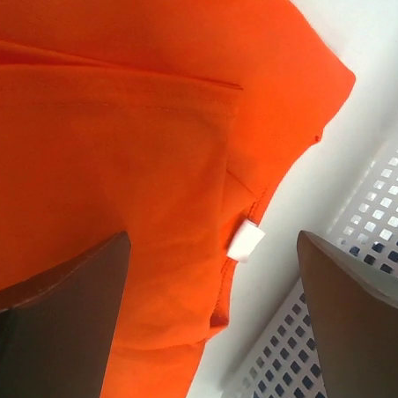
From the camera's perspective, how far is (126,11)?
13.2 centimetres

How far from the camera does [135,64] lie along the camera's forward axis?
140 millimetres

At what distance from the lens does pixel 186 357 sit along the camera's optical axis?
7.70 inches

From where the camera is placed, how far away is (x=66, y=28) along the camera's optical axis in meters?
0.123

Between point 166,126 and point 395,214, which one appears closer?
point 166,126

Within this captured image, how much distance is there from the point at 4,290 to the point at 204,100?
11.2 centimetres

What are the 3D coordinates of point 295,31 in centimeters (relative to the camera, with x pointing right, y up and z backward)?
(4.9, 8.4, -17.2)

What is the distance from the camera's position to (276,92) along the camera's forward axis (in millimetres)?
181

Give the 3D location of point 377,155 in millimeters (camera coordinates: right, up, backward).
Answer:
(145, 35, -272)

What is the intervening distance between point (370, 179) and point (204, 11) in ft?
0.628

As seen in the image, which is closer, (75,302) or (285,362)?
(75,302)

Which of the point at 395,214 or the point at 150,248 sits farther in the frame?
the point at 395,214

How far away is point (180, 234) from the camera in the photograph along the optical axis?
0.170m

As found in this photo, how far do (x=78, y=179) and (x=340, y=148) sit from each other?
0.187 meters

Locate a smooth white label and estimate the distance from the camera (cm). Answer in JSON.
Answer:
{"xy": [245, 242], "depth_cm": 22.1}

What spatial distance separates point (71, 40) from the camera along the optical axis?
126 millimetres

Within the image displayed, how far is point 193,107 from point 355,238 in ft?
0.557

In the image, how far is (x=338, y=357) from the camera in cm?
9.7
